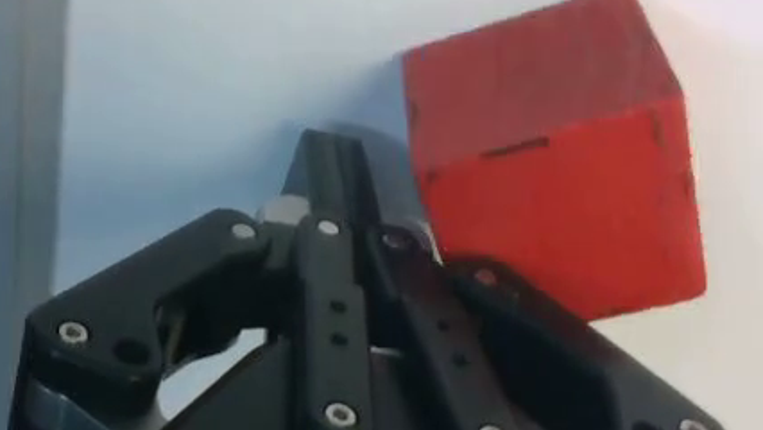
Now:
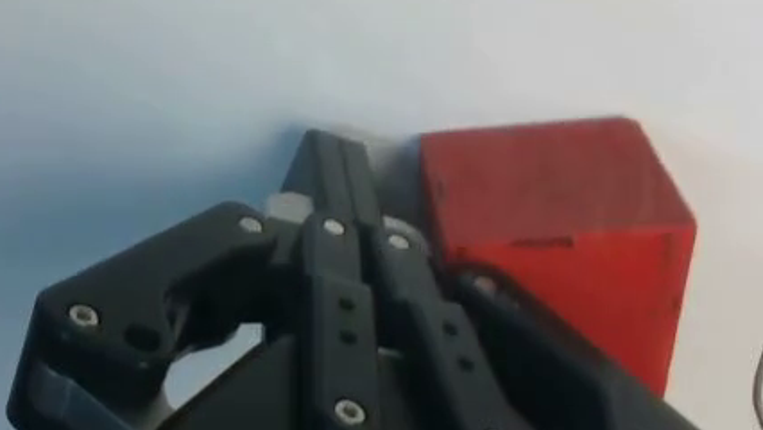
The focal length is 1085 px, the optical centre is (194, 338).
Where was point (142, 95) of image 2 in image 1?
out of view
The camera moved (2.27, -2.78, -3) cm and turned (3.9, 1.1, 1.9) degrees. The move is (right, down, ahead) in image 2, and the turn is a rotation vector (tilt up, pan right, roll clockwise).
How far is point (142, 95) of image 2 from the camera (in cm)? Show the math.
Match in image 1: out of view, so can't triangulate
Depth by eye ≈ 26.4 cm
